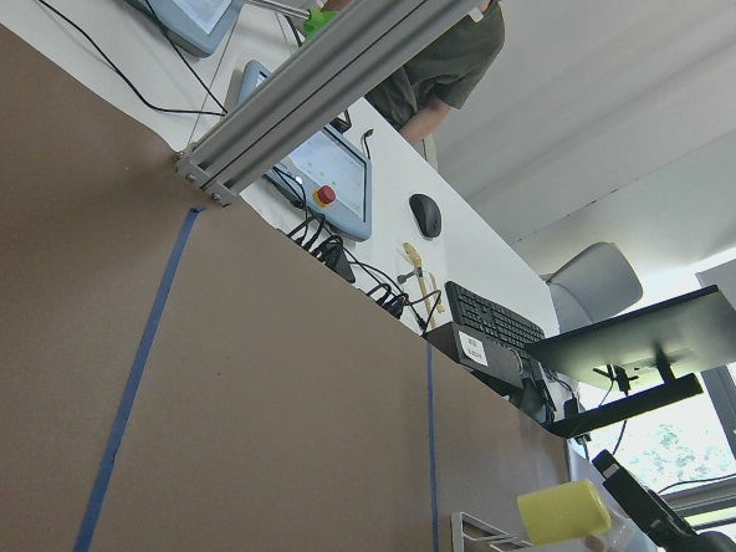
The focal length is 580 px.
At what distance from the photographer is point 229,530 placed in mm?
458

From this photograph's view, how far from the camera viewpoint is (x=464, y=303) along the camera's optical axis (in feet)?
3.967

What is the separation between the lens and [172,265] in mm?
532

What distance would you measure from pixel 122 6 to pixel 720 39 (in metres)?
2.141

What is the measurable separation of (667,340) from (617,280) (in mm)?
1337

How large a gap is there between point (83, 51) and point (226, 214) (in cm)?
30.7

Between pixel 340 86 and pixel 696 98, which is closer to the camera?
pixel 340 86

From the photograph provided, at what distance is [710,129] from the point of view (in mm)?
2065

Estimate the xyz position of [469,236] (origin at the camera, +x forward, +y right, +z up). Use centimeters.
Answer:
(144.6, 25.2, 9.7)

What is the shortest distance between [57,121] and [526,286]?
1.334 metres

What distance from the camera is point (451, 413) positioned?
803 mm

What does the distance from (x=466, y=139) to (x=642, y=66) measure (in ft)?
2.862

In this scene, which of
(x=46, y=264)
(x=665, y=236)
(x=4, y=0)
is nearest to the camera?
(x=46, y=264)

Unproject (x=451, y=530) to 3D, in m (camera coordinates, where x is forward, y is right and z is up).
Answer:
(0.685, 0.100, -0.303)

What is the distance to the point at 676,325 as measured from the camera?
0.963 metres

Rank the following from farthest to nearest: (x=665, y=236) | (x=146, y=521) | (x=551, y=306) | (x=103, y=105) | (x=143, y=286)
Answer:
(x=665, y=236) > (x=551, y=306) > (x=103, y=105) > (x=143, y=286) > (x=146, y=521)

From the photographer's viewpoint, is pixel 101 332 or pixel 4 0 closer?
pixel 101 332

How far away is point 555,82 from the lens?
8.668 feet

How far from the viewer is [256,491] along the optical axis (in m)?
0.494

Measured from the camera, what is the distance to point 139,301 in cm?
48.7

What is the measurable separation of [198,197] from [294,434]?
25.9cm

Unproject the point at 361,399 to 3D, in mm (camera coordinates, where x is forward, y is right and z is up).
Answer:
(663, -8, -142)

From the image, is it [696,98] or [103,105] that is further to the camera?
[696,98]
